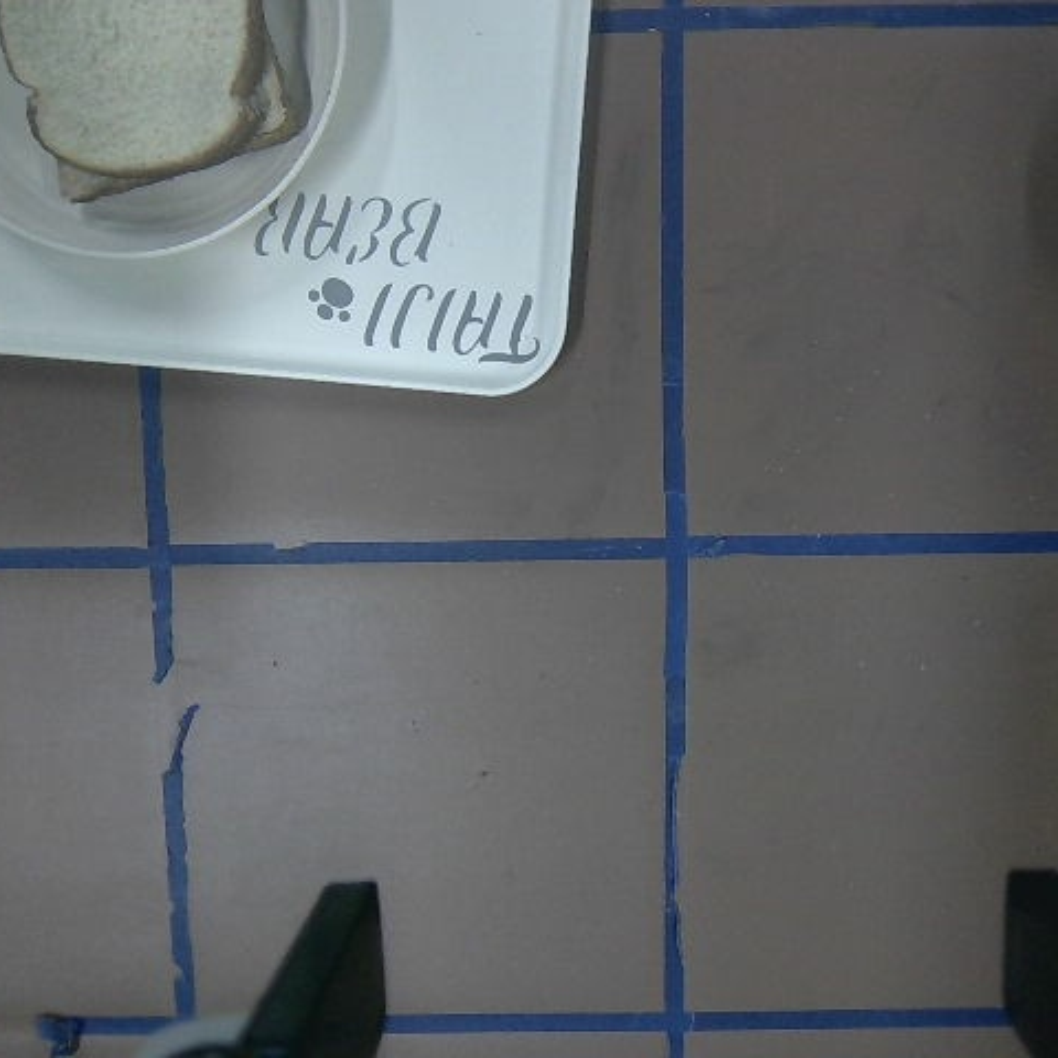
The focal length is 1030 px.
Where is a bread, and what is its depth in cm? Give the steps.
Location: (144, 87)
Opposite edges: (29, 90), (256, 90)
Apparent size = 256 − 29 = 227 px
Actual size ≈ 9.3 cm
Depth = focal length × actual size / apparent size = 1030 × 9.3 / 227 = 42.2 cm
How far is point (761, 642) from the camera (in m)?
0.49
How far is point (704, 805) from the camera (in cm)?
50.0
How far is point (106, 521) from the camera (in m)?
0.48
